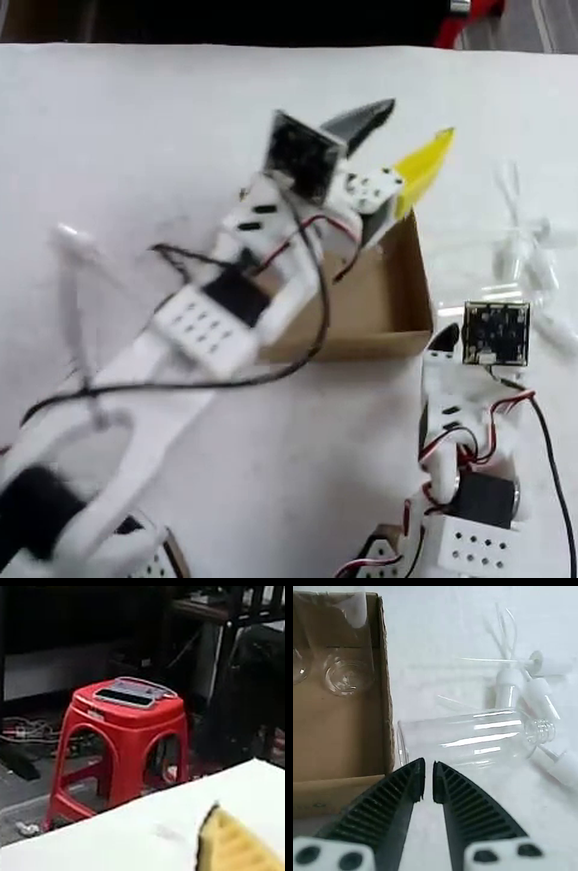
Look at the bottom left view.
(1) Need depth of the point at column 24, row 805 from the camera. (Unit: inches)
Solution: Estimated at 65.8in.
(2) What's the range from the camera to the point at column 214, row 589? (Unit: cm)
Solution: Close to 173.6cm.
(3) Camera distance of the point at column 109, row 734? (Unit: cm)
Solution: I'd estimate 139.6cm.
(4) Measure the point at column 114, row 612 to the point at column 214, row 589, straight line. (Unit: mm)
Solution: Close to 573mm.
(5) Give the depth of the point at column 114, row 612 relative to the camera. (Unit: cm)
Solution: The point at column 114, row 612 sits about 223.1cm away.
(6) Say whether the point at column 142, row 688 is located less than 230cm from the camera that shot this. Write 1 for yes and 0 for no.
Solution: 1
